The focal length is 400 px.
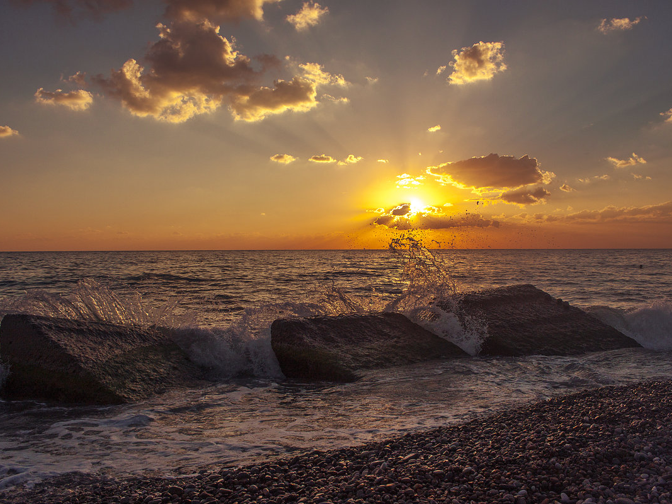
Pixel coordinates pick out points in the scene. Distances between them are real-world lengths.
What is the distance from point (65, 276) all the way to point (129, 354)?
24.2 metres

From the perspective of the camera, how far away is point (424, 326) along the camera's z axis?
896 centimetres

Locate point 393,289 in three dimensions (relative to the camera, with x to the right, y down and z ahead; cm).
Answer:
(272, 180, 1908)

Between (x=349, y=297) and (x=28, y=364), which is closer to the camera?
(x=28, y=364)

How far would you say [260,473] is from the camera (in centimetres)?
323

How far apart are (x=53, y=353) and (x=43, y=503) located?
3305 millimetres

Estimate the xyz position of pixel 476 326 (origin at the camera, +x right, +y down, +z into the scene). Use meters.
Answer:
(2.98, 1.59, 8.54)

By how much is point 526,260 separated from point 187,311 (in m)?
63.7

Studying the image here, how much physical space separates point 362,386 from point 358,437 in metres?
1.99

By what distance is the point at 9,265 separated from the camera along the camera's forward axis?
3887cm

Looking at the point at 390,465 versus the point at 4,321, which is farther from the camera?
the point at 4,321

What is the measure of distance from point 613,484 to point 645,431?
1.33 metres

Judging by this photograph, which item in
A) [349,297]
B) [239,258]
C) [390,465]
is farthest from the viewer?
[239,258]

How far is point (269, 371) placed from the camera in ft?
23.3

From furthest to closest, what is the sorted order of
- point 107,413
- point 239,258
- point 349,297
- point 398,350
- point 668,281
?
point 239,258
point 668,281
point 349,297
point 398,350
point 107,413

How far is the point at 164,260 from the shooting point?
54.8 m

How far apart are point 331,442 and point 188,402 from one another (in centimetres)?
252

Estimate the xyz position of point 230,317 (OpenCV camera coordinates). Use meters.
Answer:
(-3.17, 1.99, 12.01)

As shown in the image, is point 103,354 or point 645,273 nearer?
point 103,354

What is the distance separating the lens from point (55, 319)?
6.36m

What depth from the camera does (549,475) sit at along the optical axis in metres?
3.08

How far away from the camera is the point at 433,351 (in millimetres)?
7893

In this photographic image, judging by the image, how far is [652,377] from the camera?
6515 mm
